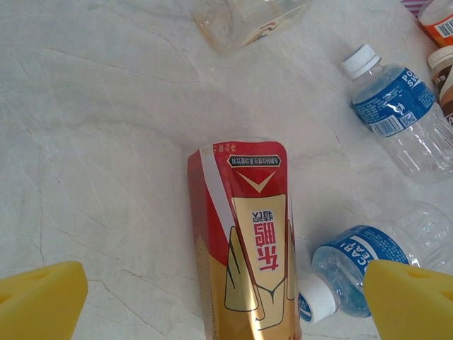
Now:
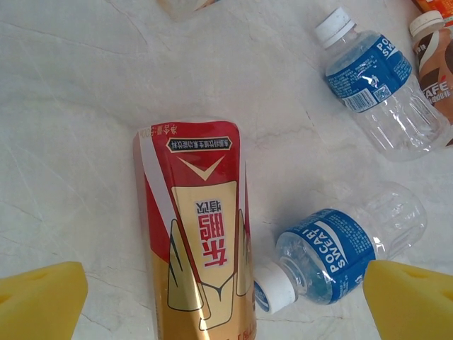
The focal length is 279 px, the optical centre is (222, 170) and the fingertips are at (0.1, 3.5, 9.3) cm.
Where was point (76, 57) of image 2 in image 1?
[140, 86]
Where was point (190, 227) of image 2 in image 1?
[247, 233]
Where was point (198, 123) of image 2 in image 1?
[253, 142]
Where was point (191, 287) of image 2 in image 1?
[248, 288]
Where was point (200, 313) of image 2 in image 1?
[256, 313]
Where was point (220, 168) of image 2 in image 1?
[272, 182]
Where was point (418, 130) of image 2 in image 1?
[444, 154]
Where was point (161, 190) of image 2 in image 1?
[221, 200]
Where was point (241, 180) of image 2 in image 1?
[289, 194]
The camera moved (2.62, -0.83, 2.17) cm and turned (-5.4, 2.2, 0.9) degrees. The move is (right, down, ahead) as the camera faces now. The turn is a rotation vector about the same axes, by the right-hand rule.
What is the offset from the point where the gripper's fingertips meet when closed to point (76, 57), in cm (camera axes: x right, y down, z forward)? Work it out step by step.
Match in image 1: (140, 86)
Lens distortion: small
With the camera's turn undone = (140, 86) rotated by (5.4, -2.2, -0.9) degrees = (124, 57)
Shift in x = 124 - 76 = 48 px
Pixels from centre = 124 - 222 = -98 px
Depth = (focal length * move right - pixels from centre * move ahead) / shift = (279 * 2.62 - (-98) * 2.17) / 48 = (730.98 - (-212.66)) / 48 = 943.64 / 48 = 19.7 cm
Right of the camera ~ -10.5 cm
Down from the camera ~ -8.1 cm
From the fingertips = (right, down, depth) - fingertips = (-10.5, -8.1, 19.7) - (0.1, 3.5, 9.3) = (-10.6, -11.6, 10.4) cm
Is that point where the fingertips would close? no
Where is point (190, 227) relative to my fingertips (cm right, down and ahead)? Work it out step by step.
Match in image 1: (247, 233)
Lens distortion: small
With the camera's turn undone = (247, 233) rotated by (5.4, -2.2, -0.9) degrees = (237, 205)
Shift in x = 237 - 190 = 47 px
Pixels from centre = 237 - 222 = 15 px
Depth = (focal length * move right - pixels from centre * move ahead) / shift = (279 * 2.62 - 15 * 2.17) / 47 = (730.98 - 32.55) / 47 = 698.43 / 47 = 14.9 cm
Right of the camera = (x - centre x) * depth / focal length = (190 - 222) * 14.9 / 279 = -1.7 cm
Down from the camera = (y - centre y) * depth / focal length = (227 - 170) * 14.9 / 279 = 3.0 cm
From the fingertips = (right, down, depth) - fingertips = (-1.7, 3.0, 14.9) - (0.1, 3.5, 9.3) = (-1.8, -0.5, 5.6) cm
Is that point where the fingertips would close? no
